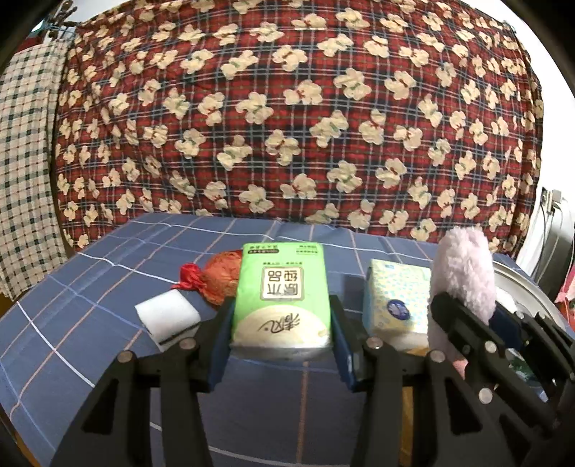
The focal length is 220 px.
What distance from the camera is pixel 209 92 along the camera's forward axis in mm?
373

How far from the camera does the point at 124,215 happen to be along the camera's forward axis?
0.56 m

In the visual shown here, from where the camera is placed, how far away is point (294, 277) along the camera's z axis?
0.382 ft

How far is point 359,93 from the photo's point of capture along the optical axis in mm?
347

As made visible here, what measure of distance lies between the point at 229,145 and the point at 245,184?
9.6 centimetres

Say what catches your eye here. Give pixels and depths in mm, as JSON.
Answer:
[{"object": "blue checked tablecloth", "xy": [108, 273], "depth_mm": 269}, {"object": "red bear-print quilt", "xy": [288, 108], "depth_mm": 378}, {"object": "red-orange pouch", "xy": [216, 280], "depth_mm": 225}, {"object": "blue-dotted tissue pack", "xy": [395, 298], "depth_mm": 194}, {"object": "green tissue pack", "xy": [281, 298], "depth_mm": 107}, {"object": "white foam block", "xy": [167, 318], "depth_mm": 184}]

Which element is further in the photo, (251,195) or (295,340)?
(251,195)

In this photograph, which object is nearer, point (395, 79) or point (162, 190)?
point (395, 79)

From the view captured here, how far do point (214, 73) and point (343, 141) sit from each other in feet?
1.04

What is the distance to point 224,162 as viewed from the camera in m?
0.44

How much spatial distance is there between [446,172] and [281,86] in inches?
17.21

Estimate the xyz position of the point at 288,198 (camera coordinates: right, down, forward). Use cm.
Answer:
(1.5, -10.6, 48.0)

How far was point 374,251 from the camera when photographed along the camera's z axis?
413 millimetres

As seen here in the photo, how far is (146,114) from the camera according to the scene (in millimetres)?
394

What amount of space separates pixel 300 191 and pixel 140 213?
0.48 meters

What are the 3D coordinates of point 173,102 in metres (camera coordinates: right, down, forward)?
(-0.249, -0.332, 0.383)

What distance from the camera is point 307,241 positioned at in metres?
0.43
